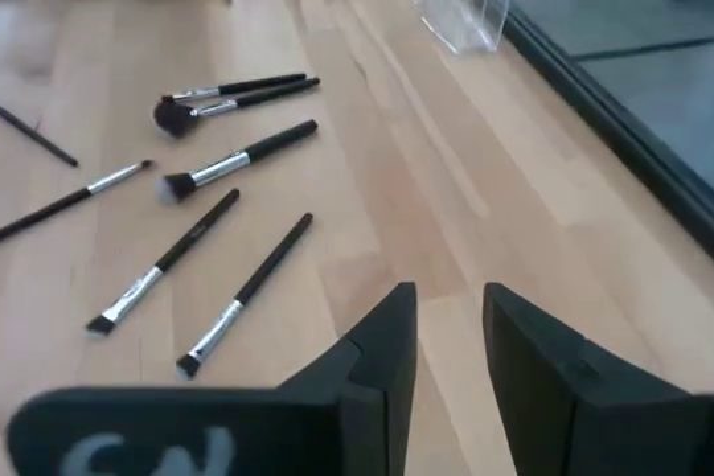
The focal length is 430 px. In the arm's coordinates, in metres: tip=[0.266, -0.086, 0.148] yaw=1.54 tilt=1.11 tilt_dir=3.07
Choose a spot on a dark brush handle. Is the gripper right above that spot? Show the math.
Dark brush handle: at (274, 258)
Going straight down, the gripper lands at: (404, 474)
Error right in the picture ≈ -0.091 m
Error up in the picture ≈ 0.126 m
Picture right, in the arm's axes = (cos(yaw), sin(yaw)) = (cos(1.54), sin(1.54)) = (0.031, 1.000)
Picture up, in the arm's axes = (-sin(yaw), cos(yaw)) = (-1.000, 0.031)
Move = error right × picture right + error up × picture up = -0.091 × (0.031, 1.000) + 0.126 × (-1.000, 0.031) = (-0.129, -0.087) m
Target = tip + move = (0.266, -0.086) + (-0.129, -0.087) = (0.137, -0.173) m
Distance to move = √((-0.129)² + (-0.087)²) = 0.156 m
Lined up (within 0.02 m)? 0.156 ≥ 0.02, so no
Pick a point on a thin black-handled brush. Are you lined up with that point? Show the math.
Thin black-handled brush: at (101, 325)
Going straight down, the gripper lands at: (404, 474)
Error right in the picture ≈ -0.182 m
Error up in the picture ≈ 0.071 m
Picture right, in the arm's axes = (cos(yaw), sin(yaw)) = (cos(1.54), sin(1.54)) = (0.031, 1.000)
Picture up, in the arm's axes = (-sin(yaw), cos(yaw)) = (-1.000, 0.031)
Move = error right × picture right + error up × picture up = -0.182 × (0.031, 1.000) + 0.071 × (-1.000, 0.031) = (-0.077, -0.180) m
Target = tip + move = (0.266, -0.086) + (-0.077, -0.180) = (0.189, -0.266) m
Distance to move = √((-0.077)² + (-0.180)²) = 0.196 m
Lined up (within 0.02 m)? 0.196 ≥ 0.02, so no
